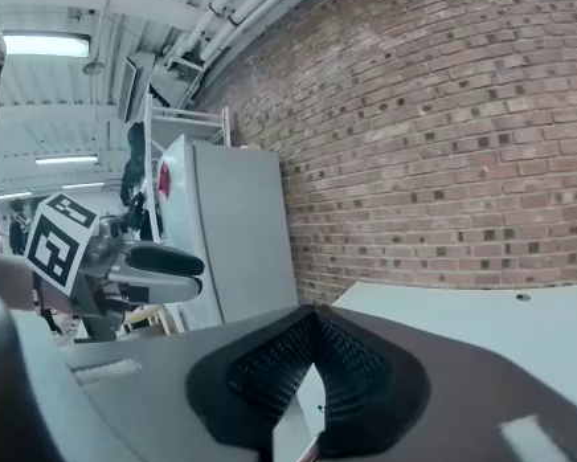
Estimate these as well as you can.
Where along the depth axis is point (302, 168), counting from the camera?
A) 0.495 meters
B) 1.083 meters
B) 1.083 meters
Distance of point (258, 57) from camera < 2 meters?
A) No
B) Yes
B) Yes
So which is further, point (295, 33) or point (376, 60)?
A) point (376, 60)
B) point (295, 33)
B) point (295, 33)
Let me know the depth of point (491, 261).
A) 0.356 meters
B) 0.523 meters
B) 0.523 meters
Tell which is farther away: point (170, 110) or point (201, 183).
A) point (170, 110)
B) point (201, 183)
A) point (170, 110)
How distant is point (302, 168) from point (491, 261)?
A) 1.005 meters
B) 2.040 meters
A) 1.005 meters
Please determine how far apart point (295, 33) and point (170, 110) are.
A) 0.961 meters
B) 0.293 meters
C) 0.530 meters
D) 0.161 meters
A) 0.961 meters
